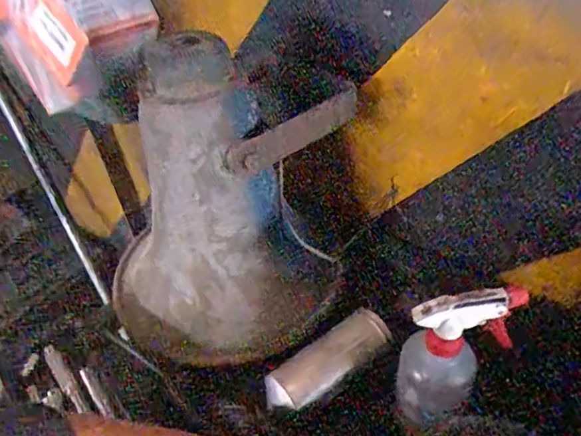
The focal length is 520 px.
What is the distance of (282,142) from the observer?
1.755 ft

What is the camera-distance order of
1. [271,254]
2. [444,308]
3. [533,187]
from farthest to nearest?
[271,254]
[533,187]
[444,308]

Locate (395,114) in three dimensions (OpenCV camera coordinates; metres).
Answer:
(0.122, -0.119, 0.603)

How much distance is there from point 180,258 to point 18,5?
19.04 inches

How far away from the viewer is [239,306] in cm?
62.1

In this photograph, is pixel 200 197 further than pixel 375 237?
No

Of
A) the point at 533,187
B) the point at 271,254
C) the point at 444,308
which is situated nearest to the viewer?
the point at 444,308

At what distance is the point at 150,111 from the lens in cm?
53.5

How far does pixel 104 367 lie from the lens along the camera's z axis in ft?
2.010

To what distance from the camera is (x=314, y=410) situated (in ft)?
1.729

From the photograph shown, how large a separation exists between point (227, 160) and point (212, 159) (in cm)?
1.5

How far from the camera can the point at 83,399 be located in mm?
624

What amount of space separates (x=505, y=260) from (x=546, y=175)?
98mm

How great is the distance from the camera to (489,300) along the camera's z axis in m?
0.420

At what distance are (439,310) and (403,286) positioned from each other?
0.611 ft

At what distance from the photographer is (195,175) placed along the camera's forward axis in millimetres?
540

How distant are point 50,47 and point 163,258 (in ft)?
1.458

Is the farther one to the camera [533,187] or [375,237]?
[375,237]

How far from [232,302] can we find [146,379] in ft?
0.447

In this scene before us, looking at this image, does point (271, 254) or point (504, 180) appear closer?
point (504, 180)

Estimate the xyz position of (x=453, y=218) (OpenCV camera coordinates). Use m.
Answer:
(0.185, 0.001, 0.594)

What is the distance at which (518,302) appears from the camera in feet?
1.372

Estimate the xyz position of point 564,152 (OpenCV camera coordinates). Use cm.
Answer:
(26.2, -6.2, 49.9)
